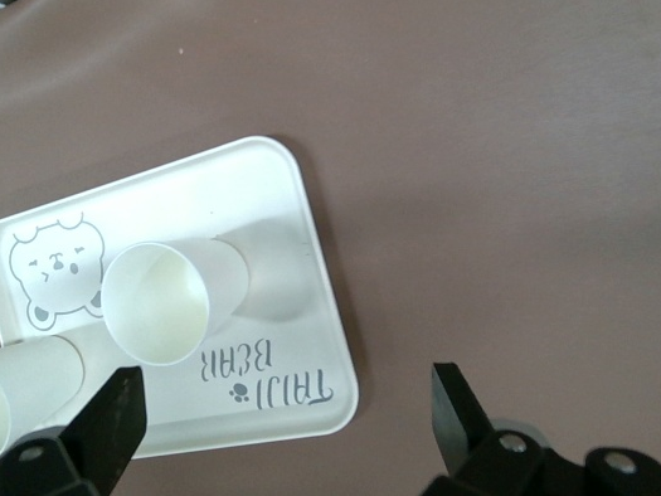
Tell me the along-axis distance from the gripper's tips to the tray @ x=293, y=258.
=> About 19.4 centimeters.
